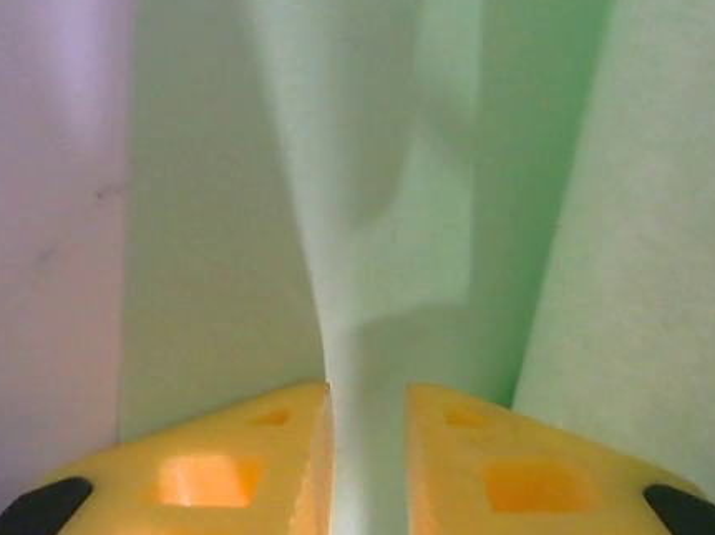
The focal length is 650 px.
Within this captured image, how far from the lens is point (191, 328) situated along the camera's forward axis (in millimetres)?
73

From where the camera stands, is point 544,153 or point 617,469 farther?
point 544,153

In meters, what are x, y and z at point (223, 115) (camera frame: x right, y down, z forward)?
(-0.014, -0.015, 0.065)

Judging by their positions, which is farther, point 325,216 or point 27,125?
point 325,216

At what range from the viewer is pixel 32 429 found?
0.064 meters

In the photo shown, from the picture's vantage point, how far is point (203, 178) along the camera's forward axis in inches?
2.60

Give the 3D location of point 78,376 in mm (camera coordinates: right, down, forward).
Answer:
(-28, 11, 66)

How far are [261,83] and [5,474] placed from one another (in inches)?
1.81

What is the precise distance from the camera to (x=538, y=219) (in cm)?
11.3

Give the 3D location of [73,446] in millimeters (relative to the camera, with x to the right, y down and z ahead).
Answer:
(-29, 18, 68)

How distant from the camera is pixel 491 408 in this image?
8.2cm

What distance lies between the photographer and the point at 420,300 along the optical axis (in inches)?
3.90

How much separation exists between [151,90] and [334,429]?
2.28 inches

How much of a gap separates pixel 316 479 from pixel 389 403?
27mm

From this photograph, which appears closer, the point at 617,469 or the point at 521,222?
the point at 617,469

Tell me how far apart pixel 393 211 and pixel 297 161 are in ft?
0.062

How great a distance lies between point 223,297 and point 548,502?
1.65 inches

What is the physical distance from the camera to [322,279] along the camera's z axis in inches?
3.28

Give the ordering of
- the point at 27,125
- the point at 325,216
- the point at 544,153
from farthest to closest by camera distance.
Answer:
the point at 544,153, the point at 325,216, the point at 27,125

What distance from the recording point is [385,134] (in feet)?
0.265

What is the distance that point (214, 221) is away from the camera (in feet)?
0.227

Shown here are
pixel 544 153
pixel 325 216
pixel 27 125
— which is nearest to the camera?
pixel 27 125

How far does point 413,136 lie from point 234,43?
3.0cm
